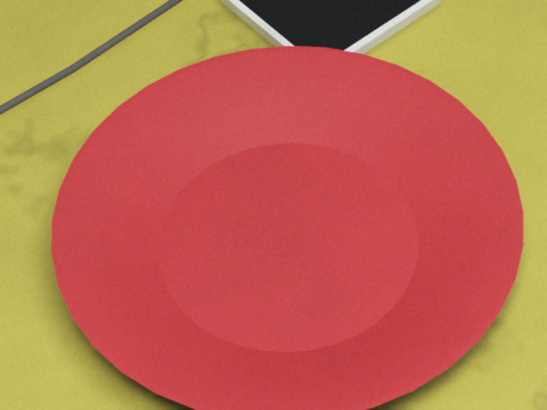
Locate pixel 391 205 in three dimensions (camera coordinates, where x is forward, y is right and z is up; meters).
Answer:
(0.571, 0.044, 0.000)

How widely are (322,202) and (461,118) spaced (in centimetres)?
6.0

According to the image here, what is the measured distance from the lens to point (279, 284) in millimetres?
552

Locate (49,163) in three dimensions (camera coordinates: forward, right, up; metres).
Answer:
(0.597, -0.086, 0.016)

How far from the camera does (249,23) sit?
2.083 ft

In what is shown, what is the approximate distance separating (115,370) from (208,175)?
8.8 centimetres

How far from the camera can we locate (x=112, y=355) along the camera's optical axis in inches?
20.40

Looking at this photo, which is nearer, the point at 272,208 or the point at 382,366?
the point at 382,366

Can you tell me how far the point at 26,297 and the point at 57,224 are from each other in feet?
0.10

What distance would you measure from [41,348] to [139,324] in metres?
0.04

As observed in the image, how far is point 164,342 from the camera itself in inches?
20.85

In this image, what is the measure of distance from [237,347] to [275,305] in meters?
0.02

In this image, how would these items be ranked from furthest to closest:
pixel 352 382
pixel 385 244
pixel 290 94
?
1. pixel 290 94
2. pixel 385 244
3. pixel 352 382

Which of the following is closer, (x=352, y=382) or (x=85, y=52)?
(x=352, y=382)

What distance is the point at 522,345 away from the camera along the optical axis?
1.759ft

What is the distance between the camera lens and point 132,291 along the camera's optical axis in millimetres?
545

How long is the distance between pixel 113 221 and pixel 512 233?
0.14 m

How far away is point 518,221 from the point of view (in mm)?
545

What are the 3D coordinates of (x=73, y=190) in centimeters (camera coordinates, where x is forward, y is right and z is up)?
(56.4, -7.2, 0.5)

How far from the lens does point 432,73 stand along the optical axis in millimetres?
617

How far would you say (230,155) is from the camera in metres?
0.59

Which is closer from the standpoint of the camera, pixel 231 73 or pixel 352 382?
pixel 352 382

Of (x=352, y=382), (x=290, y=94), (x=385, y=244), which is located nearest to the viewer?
(x=352, y=382)
